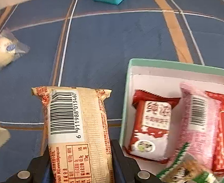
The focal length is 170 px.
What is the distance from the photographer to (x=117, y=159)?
90 millimetres

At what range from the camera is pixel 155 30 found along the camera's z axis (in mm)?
285

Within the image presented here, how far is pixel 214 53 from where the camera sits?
258 mm

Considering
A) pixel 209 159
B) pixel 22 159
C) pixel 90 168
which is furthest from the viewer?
pixel 22 159

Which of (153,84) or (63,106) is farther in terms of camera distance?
(153,84)

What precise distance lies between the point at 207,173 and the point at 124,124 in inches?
4.12

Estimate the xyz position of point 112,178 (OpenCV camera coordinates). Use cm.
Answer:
(0.2, 5.1, 8.8)

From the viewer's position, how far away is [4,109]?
224mm

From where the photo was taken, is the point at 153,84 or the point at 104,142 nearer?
the point at 104,142

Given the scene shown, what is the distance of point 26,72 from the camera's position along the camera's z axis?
0.258 m

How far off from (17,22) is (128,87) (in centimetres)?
34.2

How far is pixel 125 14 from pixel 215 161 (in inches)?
11.74

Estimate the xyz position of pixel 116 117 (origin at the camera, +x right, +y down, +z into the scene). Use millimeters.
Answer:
(6, 33, 210)

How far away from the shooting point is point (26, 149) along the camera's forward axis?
19.1 centimetres

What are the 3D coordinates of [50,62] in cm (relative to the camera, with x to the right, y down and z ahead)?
(-10.3, -5.0, 26.3)

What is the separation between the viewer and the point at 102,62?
25.4 cm

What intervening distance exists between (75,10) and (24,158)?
1.037ft

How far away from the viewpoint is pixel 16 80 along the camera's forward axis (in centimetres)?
25.1

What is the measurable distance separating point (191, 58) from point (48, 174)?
265mm

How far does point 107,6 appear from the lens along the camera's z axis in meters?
0.339

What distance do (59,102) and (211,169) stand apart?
18.4 cm

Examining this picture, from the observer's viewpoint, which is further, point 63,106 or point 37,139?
point 37,139

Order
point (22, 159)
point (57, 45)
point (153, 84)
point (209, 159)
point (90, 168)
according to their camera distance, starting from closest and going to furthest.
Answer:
1. point (90, 168)
2. point (209, 159)
3. point (22, 159)
4. point (153, 84)
5. point (57, 45)
